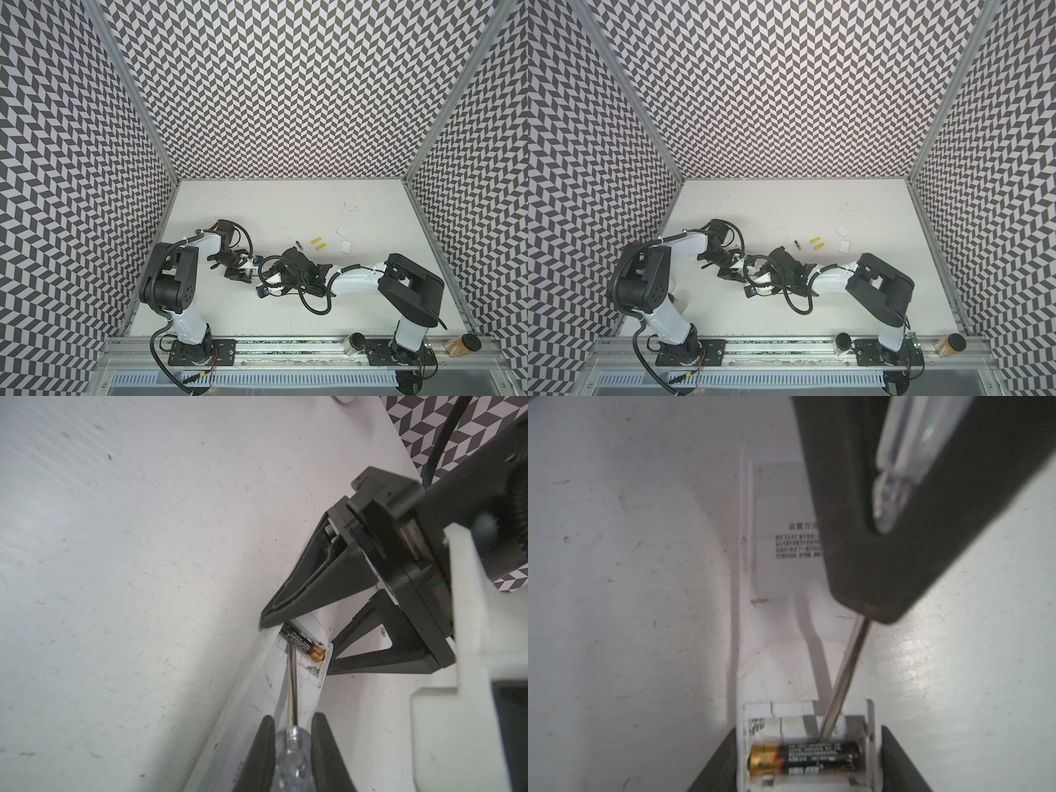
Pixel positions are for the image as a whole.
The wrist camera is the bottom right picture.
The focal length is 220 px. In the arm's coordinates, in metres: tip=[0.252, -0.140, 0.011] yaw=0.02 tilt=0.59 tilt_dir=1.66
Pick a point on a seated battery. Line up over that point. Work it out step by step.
Seated battery: pixel (804, 759)
Where the gripper would land: (802, 742)
Gap right in the picture ≈ 0.002 m
Gap up in the picture ≈ 0.002 m
Picture right, in the arm's axes = (cos(yaw), sin(yaw)) = (cos(0.02), sin(0.02)) = (1.000, 0.020)
Picture up, in the arm's axes = (-sin(yaw), cos(yaw)) = (-0.020, 1.000)
Move = gap right * picture right + gap up * picture up = 0.002 * (1.000, 0.020) + 0.002 * (-0.020, 1.000) = (0.002, 0.002) m
Target = tip + move = (0.252, -0.140) + (0.002, 0.002) = (0.254, -0.138) m
Length of the move = sqrt(0.002^2 + 0.002^2) = 0.003 m
Lined up to begin with (within 0.02 m)? 0.003 < 0.02, so yes
